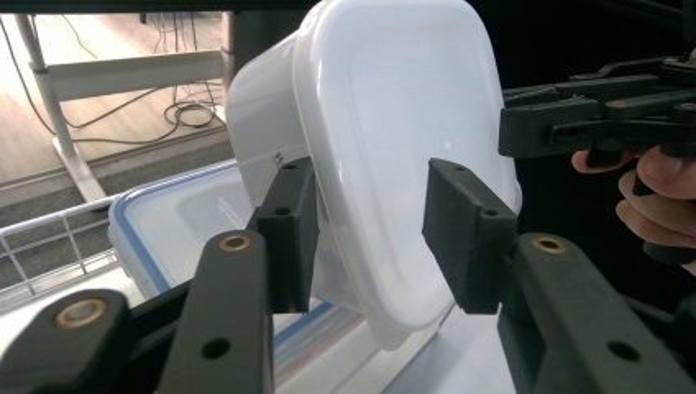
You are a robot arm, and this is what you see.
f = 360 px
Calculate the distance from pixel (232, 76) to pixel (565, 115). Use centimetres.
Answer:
About 177.6 cm.
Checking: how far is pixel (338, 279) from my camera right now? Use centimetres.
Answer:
About 15.6 cm.
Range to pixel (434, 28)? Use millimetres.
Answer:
About 167 mm.
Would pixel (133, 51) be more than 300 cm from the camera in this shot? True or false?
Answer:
False.
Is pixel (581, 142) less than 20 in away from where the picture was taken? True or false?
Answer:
True.
